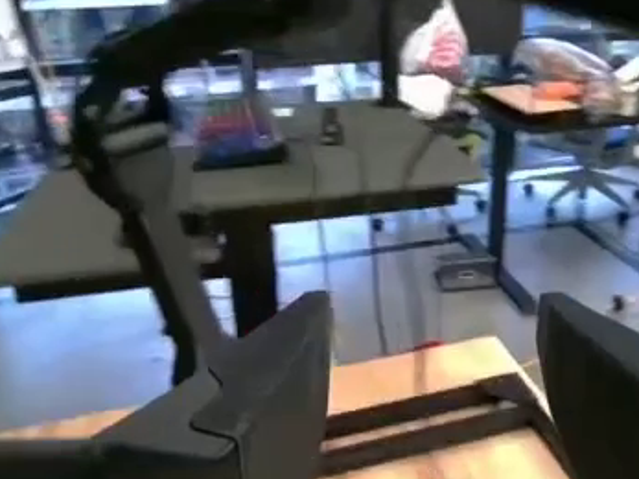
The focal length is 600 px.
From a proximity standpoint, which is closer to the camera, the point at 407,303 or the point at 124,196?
the point at 124,196

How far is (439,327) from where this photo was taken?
2.27 meters

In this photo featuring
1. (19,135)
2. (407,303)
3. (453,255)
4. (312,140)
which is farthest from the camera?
(19,135)

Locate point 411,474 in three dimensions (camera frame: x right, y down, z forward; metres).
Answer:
(0.103, 0.259, 0.660)

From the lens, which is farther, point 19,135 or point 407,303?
point 19,135

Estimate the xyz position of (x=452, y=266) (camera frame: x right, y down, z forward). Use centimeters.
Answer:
(58.1, 11.5, 255.1)

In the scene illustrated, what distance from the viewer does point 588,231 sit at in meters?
2.90

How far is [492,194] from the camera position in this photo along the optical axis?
2.56 meters

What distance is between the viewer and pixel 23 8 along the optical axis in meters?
2.71

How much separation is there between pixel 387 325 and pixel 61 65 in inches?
79.37

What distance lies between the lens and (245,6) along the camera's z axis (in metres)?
0.40

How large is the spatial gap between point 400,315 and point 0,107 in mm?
2058

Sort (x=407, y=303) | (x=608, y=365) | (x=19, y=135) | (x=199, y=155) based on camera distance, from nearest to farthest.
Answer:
(x=608, y=365), (x=199, y=155), (x=407, y=303), (x=19, y=135)

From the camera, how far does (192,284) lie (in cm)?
59.8

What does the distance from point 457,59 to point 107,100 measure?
8.730ft

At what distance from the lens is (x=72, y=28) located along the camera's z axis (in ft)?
9.59

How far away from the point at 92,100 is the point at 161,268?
0.16 metres

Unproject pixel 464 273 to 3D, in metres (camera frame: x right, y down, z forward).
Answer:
(0.637, 0.147, 2.548)

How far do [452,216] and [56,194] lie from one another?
2.32 metres

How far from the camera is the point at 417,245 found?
113.64 inches

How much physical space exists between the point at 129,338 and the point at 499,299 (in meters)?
1.46

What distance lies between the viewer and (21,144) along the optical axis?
3.03 meters

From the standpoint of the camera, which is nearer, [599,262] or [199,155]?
[199,155]
